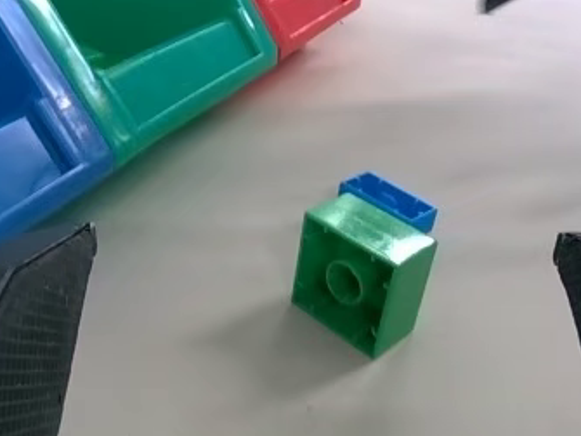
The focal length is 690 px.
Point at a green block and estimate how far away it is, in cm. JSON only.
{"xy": [361, 273], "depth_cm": 17.0}
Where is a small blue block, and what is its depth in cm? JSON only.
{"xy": [377, 188], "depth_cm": 21.0}
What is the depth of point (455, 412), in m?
0.164
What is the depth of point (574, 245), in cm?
9.8
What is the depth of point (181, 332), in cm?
17.8
